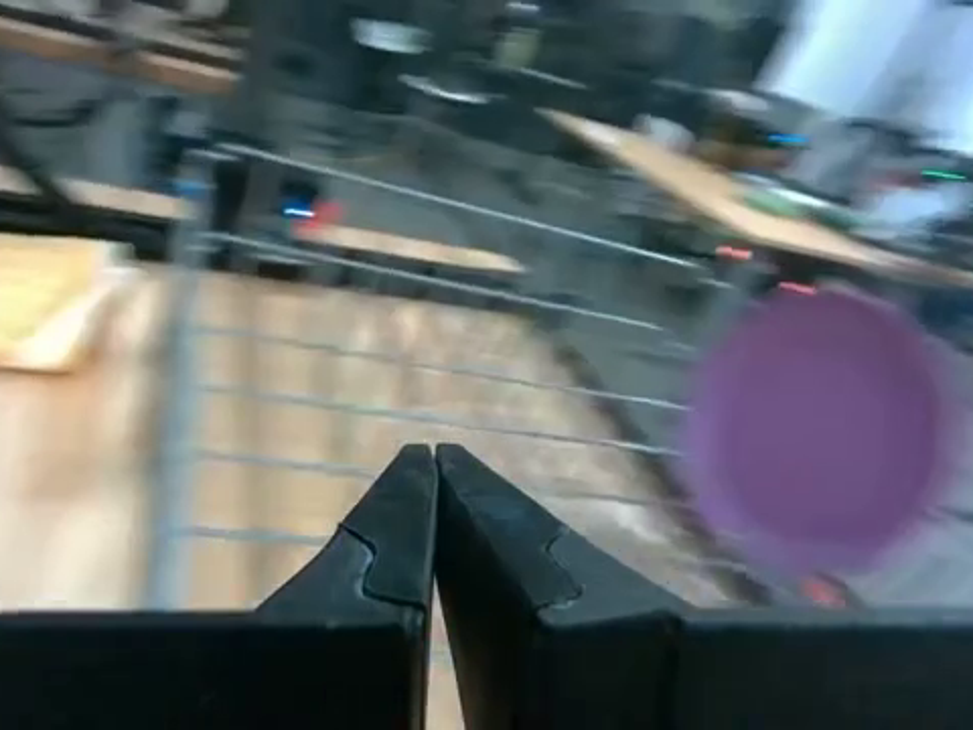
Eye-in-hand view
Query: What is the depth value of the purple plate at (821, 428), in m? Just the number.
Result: 0.437
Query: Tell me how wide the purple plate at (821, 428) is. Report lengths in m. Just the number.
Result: 0.184
